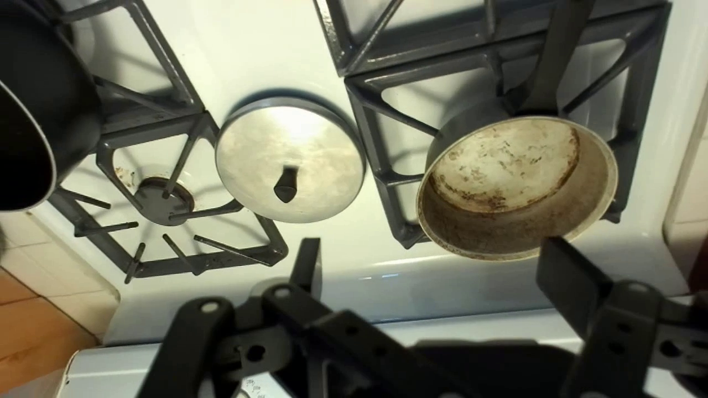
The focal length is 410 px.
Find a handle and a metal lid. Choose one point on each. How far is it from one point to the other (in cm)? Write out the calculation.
Handle: pixel (286, 186), depth ~ 39.0 cm
Metal lid: pixel (291, 163), depth ~ 41.1 cm
Offset in the image plane ~ 2.3 cm
Depth offset = 41.1 - 39.0 = 2.1 cm
Distance = sqrt(offset in the image plane**2 + depth offset**2) = sqrt(2.3**2 + 2.1**2) = 3.1 cm
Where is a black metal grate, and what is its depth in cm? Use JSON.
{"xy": [490, 36], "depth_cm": 33.1}
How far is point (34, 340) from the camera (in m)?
0.618
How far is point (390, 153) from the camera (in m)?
0.436
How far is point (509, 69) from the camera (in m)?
0.365
